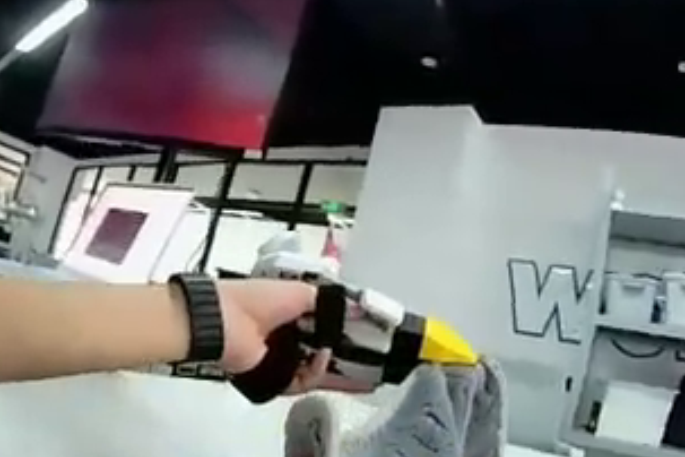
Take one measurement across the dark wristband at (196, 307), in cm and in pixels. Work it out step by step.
Physical span ≈ 6.1 cm
Endpoints: (192, 272), (203, 364)
Span in pixels = √((203 - 192)² + (364 - 272)²) = 93 px
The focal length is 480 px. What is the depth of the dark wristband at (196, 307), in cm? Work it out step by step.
Depth = focal length × physical span / span in pixels = 480 × 6.1 / 93 = 31.5 cm
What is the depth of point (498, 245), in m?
2.885
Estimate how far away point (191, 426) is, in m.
0.625
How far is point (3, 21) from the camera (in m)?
3.206
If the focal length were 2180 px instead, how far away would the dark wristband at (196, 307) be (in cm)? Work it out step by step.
Depth = focal length × physical span / span in pixels = 2180 × 6.1 / 93 = 143.0 cm
